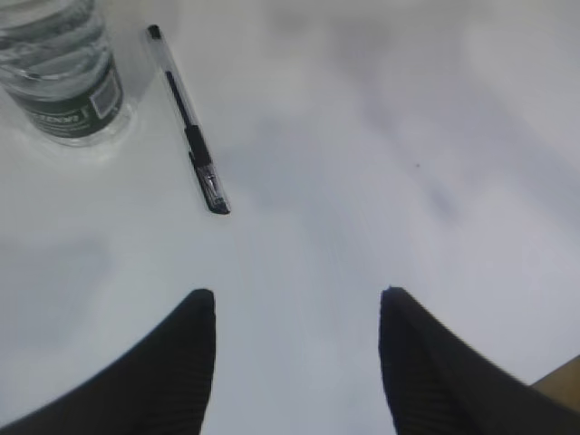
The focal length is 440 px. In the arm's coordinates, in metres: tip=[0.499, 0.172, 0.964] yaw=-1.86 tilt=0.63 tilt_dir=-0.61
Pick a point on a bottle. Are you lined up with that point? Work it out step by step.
Bottle: pixel (59, 74)
Spot straight below the gripper: (231, 310)
Error right in the image ~ -0.094 m
Error up in the image ~ 0.110 m
Image right, in the arm's axes = (cos(yaw), sin(yaw)) = (cos(-1.86), sin(-1.86)) = (-0.285, -0.958)
Image up, in the arm's axes = (-sin(yaw), cos(yaw)) = (0.958, -0.285)
Move = error right * image right + error up * image up = -0.094 * (-0.285, -0.958) + 0.110 * (0.958, -0.285) = (0.132, 0.059) m
Goal = tip + move = (0.499, 0.172) + (0.132, 0.059) = (0.631, 0.231) m
Distance to move = sqrt(0.132**2 + 0.059**2) = 0.145 m
Lined up (within 0.02 m)? 0.145 >= 0.02, so no
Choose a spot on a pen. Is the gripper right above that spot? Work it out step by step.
Pen: pixel (200, 158)
Spot straight below the gripper: (231, 310)
Error right in the image ~ -0.026 m
Error up in the image ~ 0.104 m
Image right, in the arm's axes = (cos(yaw), sin(yaw)) = (cos(-1.86), sin(-1.86)) = (-0.285, -0.958)
Image up, in the arm's axes = (-sin(yaw), cos(yaw)) = (0.958, -0.285)
Move = error right * image right + error up * image up = -0.026 * (-0.285, -0.958) + 0.104 * (0.958, -0.285) = (0.107, -0.005) m
Goal = tip + move = (0.499, 0.172) + (0.107, -0.005) = (0.606, 0.167) m
Distance to move = sqrt(0.107**2 + (-0.005)**2) = 0.107 m
Lined up (within 0.02 m)? 0.107 >= 0.02, so no
